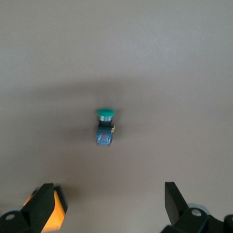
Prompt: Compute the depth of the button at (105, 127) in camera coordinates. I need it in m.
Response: Roughly 0.430 m.

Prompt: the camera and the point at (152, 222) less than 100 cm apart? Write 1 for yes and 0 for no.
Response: 1

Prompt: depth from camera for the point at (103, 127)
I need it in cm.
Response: About 43.2 cm from the camera.

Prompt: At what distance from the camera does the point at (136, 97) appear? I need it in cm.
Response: Maybe 42.4 cm.

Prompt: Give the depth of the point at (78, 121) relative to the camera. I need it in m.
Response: About 0.447 m from the camera.

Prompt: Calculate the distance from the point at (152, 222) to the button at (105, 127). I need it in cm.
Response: 31.0 cm

